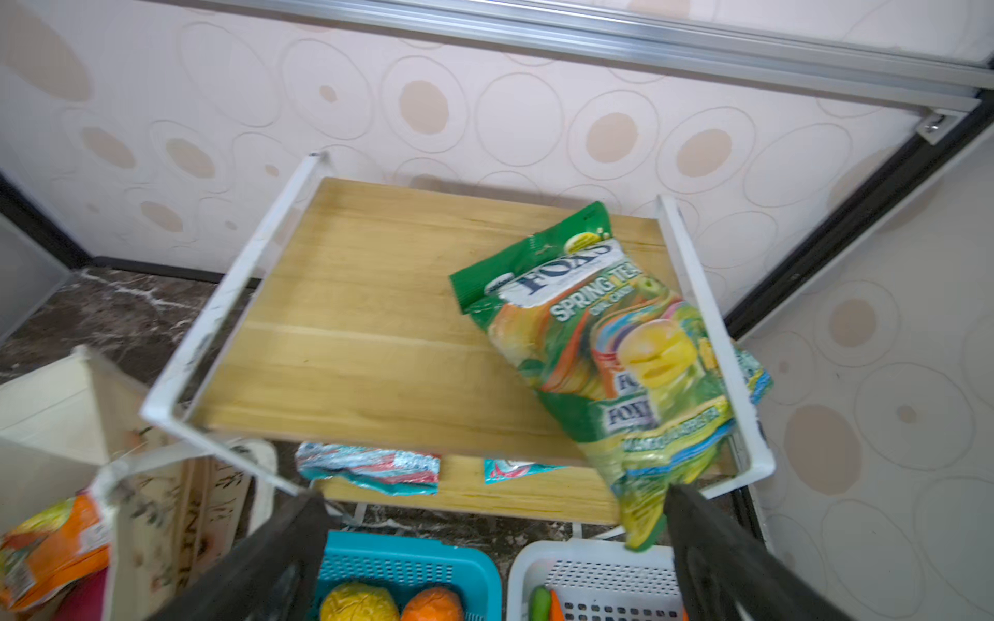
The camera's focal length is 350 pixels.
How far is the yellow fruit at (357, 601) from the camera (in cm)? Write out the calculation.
Real size ≈ 7.1 cm
Edge pixels: (323, 601), (393, 601)
Size in the image = 393 − 323 = 70 px
Depth = focal length × real size ÷ size in the image = 350 × 7.1 ÷ 70 = 35.5 cm
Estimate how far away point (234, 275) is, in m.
0.195
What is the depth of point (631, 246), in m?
0.282
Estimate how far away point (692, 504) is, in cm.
8.3
